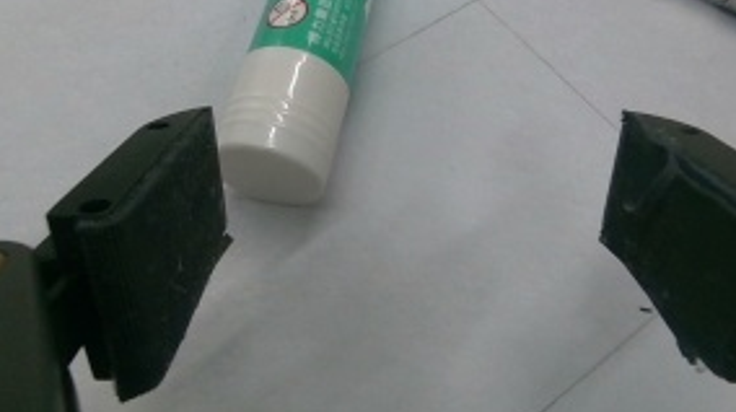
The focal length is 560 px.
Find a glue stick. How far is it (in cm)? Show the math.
Position in the image: (281, 117)
Edge pixels: (258, 27), (358, 52)
Size in the image = √((358 − 258)² + (52 − 27)²) = 103 px
Real size ≈ 2.3 cm
Distance from the camera = focal length × real size ÷ size in the image = 560 × 2.3 ÷ 103 = 12.5 cm
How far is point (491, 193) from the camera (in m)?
0.13
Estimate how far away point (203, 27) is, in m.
0.16
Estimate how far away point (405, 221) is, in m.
0.13
